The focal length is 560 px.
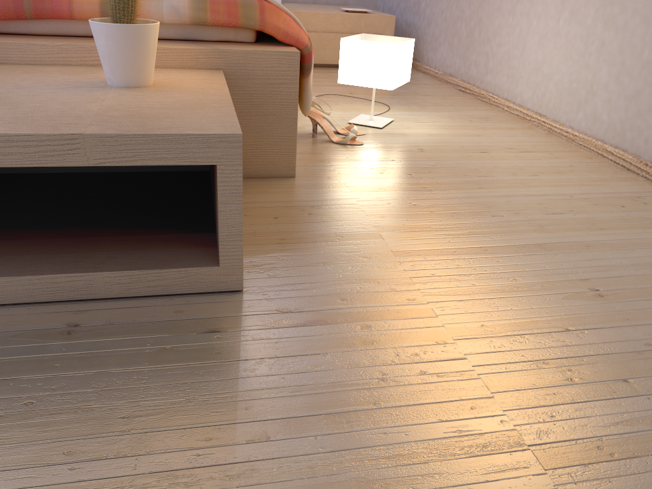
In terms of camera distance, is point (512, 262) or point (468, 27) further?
point (468, 27)

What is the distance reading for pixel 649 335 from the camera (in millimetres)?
1020

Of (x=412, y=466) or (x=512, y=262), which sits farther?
(x=512, y=262)

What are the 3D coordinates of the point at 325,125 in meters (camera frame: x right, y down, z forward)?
(0.00, -0.44, 2.06)

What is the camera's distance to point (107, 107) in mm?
1048

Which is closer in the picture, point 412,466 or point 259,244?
point 412,466

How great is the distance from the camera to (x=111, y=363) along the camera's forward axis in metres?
0.86

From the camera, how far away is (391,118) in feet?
8.04

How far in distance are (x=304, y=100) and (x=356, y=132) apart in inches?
19.8

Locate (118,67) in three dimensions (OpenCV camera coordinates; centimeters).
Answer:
(-44, -37, 120)

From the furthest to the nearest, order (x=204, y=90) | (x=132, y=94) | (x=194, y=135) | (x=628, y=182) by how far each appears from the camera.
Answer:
1. (x=628, y=182)
2. (x=204, y=90)
3. (x=132, y=94)
4. (x=194, y=135)

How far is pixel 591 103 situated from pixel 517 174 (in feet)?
1.94

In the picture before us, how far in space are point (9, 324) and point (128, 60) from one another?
589mm

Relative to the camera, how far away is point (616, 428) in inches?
31.5

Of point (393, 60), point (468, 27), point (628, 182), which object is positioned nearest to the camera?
point (628, 182)

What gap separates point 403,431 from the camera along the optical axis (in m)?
0.77

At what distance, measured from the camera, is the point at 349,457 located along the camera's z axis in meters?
0.72

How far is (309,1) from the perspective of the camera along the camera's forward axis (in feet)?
14.1

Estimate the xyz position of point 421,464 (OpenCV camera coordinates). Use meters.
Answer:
(0.12, 0.28, 0.72)

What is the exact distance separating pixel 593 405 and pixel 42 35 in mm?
1547

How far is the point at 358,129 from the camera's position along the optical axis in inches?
88.1

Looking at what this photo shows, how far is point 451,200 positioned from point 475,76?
5.56 ft

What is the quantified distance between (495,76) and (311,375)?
2.38 metres
